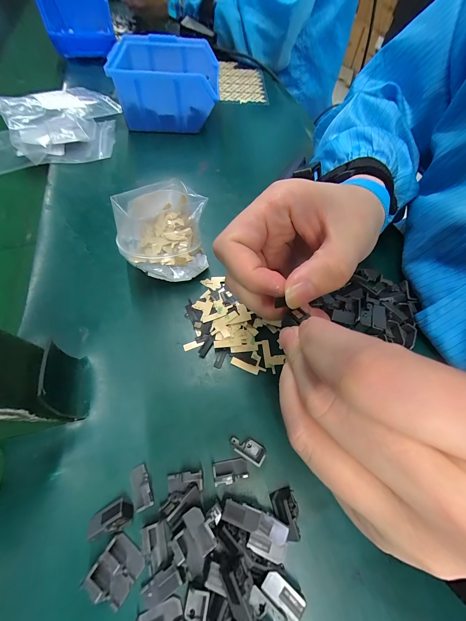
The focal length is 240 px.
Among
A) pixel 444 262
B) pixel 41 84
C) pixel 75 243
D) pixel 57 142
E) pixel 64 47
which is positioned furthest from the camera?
pixel 41 84

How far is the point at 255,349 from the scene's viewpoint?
0.189 m

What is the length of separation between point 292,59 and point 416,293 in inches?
24.86

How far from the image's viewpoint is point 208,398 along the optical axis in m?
0.175

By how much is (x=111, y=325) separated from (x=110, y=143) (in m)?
0.262

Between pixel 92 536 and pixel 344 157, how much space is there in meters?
0.311

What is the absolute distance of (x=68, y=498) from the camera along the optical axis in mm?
137

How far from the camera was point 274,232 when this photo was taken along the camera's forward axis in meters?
0.128

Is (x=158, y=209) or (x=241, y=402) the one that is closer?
(x=241, y=402)

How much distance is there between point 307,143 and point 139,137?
0.585m

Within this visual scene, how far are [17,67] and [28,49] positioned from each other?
95 millimetres

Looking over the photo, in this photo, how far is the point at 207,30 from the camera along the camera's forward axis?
1.508 feet

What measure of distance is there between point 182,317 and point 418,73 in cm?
29.1

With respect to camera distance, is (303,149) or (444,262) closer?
(444,262)

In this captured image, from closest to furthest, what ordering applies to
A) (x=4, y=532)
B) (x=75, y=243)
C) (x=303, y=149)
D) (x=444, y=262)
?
(x=4, y=532)
(x=444, y=262)
(x=75, y=243)
(x=303, y=149)

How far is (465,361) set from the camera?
171mm

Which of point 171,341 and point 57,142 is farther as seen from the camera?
point 57,142

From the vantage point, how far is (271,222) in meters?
0.125

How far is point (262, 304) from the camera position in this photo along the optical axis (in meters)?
0.133

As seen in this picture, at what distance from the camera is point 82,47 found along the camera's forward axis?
430mm

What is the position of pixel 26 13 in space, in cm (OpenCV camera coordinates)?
(-34.3, -49.5, 40.1)

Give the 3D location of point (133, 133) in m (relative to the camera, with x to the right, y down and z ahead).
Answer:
(-0.137, -0.244, 0.333)

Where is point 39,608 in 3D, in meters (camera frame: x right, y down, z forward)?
(-0.096, 0.147, 0.119)
